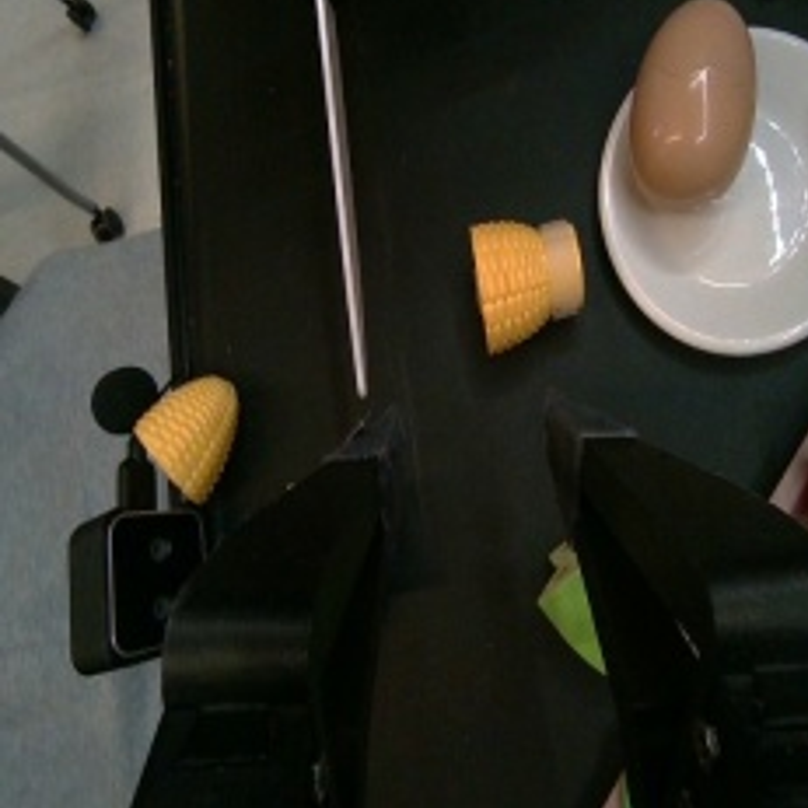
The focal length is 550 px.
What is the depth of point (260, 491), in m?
0.263
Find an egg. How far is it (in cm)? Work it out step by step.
Location: (694, 89)
Opposite edges: (631, 103), (753, 103)
Size in the image = 753 − 631 = 122 px
Actual size ≈ 4.2 cm
Depth = focal length × actual size ÷ size in the image = 550 × 4.2 ÷ 122 = 18.9 cm
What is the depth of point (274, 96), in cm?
29.5
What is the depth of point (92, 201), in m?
1.376
